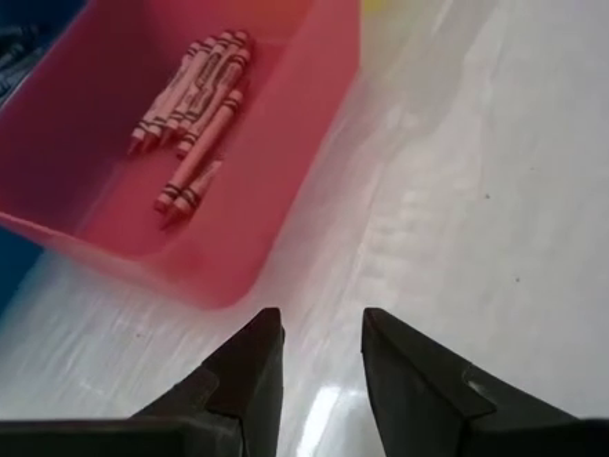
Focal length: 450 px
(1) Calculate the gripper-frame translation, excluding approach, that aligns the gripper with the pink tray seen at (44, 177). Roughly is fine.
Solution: 13 cm left, 2 cm up
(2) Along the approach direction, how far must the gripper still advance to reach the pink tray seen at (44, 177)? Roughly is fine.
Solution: Around 12 cm
